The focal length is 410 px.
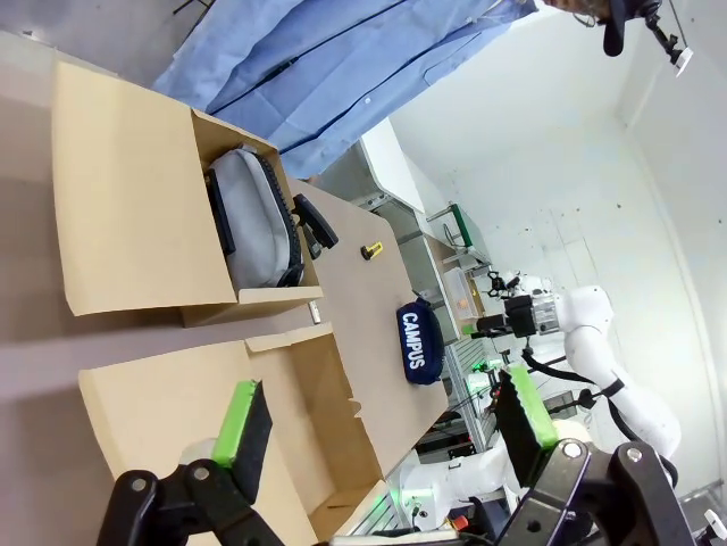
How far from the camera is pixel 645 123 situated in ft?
9.038

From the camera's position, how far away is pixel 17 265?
26.9cm

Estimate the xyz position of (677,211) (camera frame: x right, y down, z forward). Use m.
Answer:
(2.630, -0.569, 2.711)

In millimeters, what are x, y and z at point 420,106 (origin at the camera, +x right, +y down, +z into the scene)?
(390, -1174, 2625)

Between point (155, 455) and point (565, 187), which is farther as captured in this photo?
point (565, 187)

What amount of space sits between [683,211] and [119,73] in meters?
3.853

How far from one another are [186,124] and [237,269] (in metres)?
0.182

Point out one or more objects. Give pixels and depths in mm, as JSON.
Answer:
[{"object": "grey pouch", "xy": [256, 222], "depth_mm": 488}]

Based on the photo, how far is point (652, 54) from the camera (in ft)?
7.509

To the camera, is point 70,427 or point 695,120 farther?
point 695,120

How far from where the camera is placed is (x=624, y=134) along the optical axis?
119.32 inches

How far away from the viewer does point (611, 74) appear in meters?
2.575

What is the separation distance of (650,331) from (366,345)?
305.7 centimetres

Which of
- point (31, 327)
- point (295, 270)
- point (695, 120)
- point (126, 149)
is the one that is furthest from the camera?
point (695, 120)

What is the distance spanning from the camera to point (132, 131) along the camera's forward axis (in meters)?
0.329

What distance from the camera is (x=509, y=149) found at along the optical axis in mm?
3337

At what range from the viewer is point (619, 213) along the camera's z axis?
9.830 feet

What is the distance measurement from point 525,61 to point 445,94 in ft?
2.000
